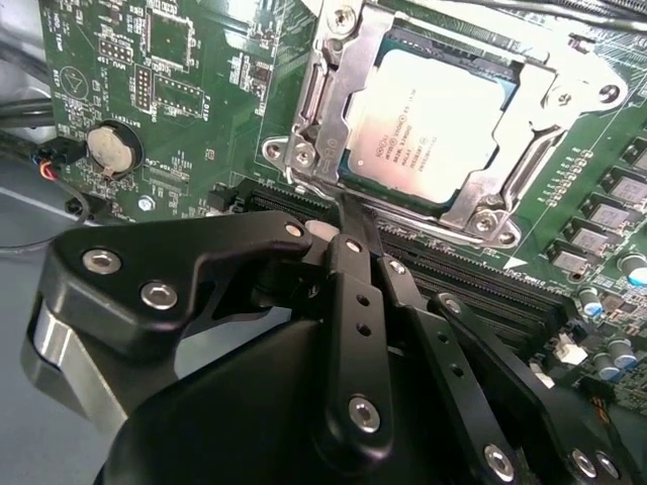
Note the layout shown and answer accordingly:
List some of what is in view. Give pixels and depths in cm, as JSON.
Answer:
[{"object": "metal-framed motherboard socket", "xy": [312, 142], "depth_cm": 14.5}]

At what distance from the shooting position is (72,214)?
0.189m

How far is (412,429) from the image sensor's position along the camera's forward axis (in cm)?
7.5

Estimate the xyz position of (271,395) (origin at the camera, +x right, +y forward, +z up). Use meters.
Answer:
(-0.009, 0.069, -0.027)

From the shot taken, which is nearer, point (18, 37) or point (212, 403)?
point (212, 403)

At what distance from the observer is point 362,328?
88mm

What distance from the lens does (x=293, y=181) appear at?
6.13 inches

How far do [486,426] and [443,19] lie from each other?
108mm

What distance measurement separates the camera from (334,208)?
0.154m

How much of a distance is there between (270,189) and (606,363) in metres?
0.160

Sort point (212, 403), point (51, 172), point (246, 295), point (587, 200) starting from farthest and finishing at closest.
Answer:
point (51, 172), point (587, 200), point (246, 295), point (212, 403)

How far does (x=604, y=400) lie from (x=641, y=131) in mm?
125

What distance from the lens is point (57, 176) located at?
16.4 centimetres

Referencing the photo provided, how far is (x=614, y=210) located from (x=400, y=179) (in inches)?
2.79

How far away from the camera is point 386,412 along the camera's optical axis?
67mm

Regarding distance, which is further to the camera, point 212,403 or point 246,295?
point 246,295

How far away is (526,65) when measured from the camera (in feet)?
0.381

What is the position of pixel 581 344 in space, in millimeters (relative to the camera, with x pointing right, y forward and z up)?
(98, 150, -40)
